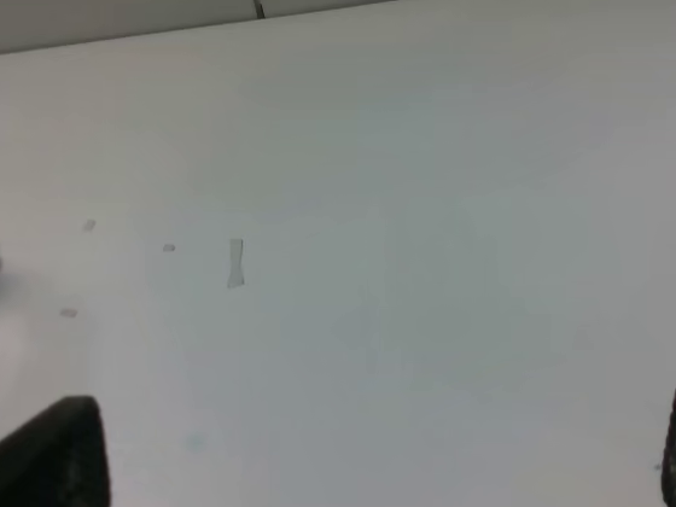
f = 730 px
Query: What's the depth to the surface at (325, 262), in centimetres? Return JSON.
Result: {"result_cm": 47.7}
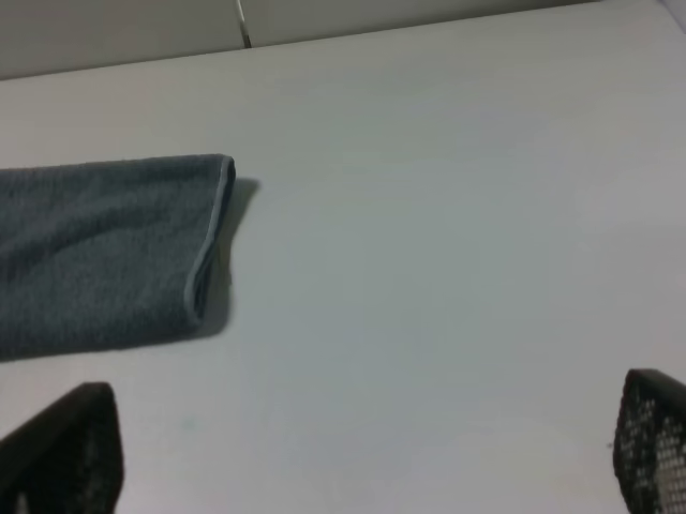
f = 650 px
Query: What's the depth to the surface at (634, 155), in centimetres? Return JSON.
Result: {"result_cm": 52.2}
